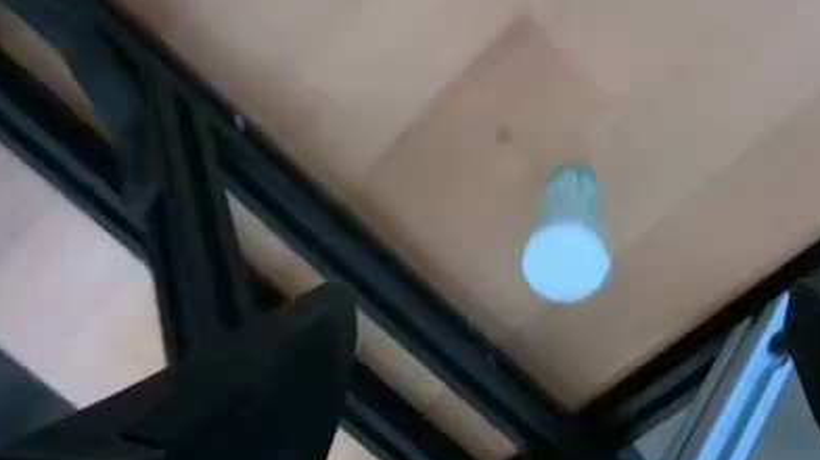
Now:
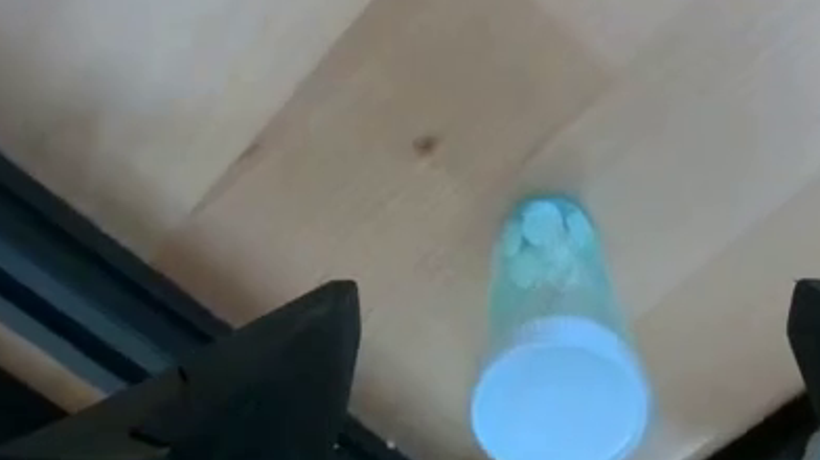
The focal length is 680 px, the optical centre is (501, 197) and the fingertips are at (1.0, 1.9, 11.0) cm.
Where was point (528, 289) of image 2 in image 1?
[553, 210]
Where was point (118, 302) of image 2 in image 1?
[328, 219]
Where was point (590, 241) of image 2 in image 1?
[594, 192]
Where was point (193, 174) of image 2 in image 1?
[367, 149]
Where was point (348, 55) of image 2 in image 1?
[462, 85]
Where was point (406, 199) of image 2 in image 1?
[491, 165]
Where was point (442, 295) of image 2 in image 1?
[509, 224]
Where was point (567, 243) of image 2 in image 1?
[580, 192]
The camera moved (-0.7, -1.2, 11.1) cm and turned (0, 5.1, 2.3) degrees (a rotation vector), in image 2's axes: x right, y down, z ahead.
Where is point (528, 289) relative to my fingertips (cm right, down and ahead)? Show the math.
Match in image 1: (553, 210)
Lens distortion: small
With the camera's turn undone = (553, 210) rotated by (0, -5.1, -2.3) degrees = (493, 209)
Shift in y = 209 − 289 = -80 px
Pixels from centre = 209 − 197 = 12 px
Depth = (focal length × move down − pixels from centre × move ahead) / shift = (680 × (-1.2) − 12 × 11.1) / (-80) = (-816 − 133.2) / (-80) = -949.2 / (-80) = 11.9 cm
Right of the camera = (x − centre x) × depth / focal length = (528 − 501) × 11.9 / 680 = 0.5 cm
Down from the camera = (y − centre y) × depth / focal length = (289 − 197) × 11.9 / 680 = 1.6 cm
From the fingertips = (right, down, depth) − fingertips = (0.5, 1.6, 11.9) − (1.0, 1.9, 11.0) = (-0.5, -0.3, 0.9) cm
Would the fingertips close on that exact spot? maybe
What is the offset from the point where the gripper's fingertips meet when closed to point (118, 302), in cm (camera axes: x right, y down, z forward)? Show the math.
Match in image 1: (328, 219)
Lens distortion: small
With the camera's turn undone = (328, 219) rotated by (0, -5.1, -2.3) degrees = (263, 228)
Shift in x = 263 − 118 = 145 px
Pixels from centre = 263 − 501 = -238 px
Depth = (focal length × move right − pixels from centre × move ahead) / shift = (680 × (-0.7) − (-238) × 11.1) / 145 = (-476 − (-2641.8)) / 145 = 2165.8 / 145 = 14.9 cm
Right of the camera = (x − centre x) × depth / focal length = (118 − 501) × 14.9 / 680 = -8.4 cm
Down from the camera = (y − centre y) × depth / focal length = (302 − 197) × 14.9 / 680 = 2.3 cm
From the fingertips = (right, down, depth) − fingertips = (-8.4, 2.3, 14.9) − (1.0, 1.9, 11.0) = (-9.4, 0.4, 3.9) cm
Would the fingertips close on that exact spot? no
